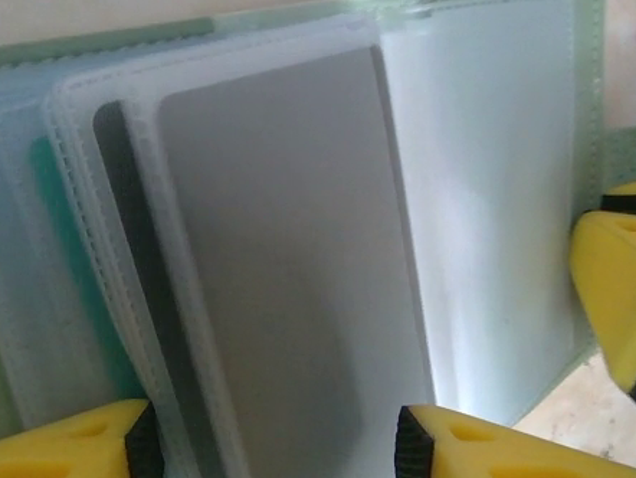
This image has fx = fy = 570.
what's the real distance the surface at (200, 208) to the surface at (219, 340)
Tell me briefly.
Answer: Estimated: 2.3 cm.
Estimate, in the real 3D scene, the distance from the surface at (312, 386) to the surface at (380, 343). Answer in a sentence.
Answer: My estimate is 1.9 cm.
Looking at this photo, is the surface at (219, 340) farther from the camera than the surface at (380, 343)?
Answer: no
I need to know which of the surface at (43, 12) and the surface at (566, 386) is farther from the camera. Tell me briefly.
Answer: The surface at (566, 386).
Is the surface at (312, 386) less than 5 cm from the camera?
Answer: no
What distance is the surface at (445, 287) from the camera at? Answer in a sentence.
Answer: Its depth is about 13.0 cm.
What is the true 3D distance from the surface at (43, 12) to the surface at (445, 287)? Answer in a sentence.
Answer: I'd say 9.6 cm.
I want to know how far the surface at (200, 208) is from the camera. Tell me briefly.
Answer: About 9.0 cm from the camera.
